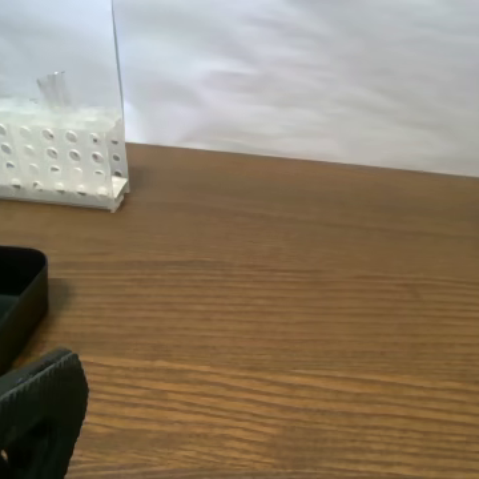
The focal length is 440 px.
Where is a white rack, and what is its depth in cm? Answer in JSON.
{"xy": [16, 151], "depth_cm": 42.4}
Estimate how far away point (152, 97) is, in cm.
58.2
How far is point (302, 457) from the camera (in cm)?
25.8
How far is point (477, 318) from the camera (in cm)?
37.9
